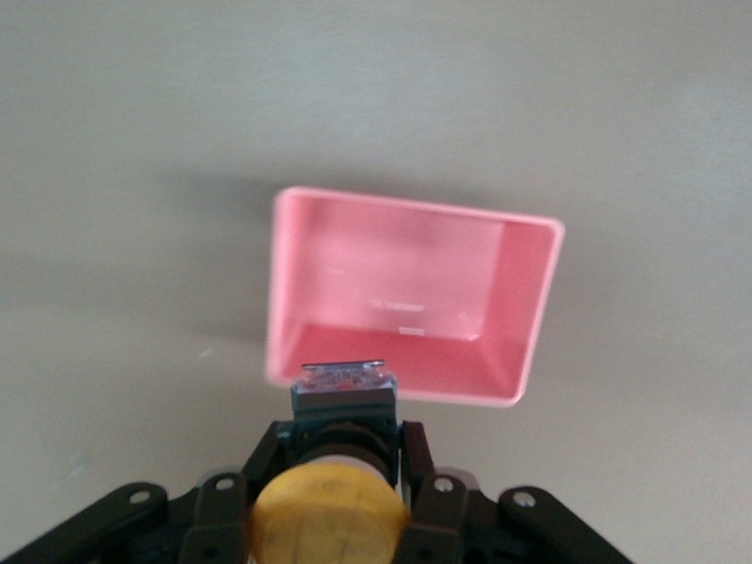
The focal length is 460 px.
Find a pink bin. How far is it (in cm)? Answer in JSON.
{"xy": [431, 288], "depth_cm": 30.6}
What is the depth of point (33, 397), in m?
0.32
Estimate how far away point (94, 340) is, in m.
0.31
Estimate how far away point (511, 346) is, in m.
0.27
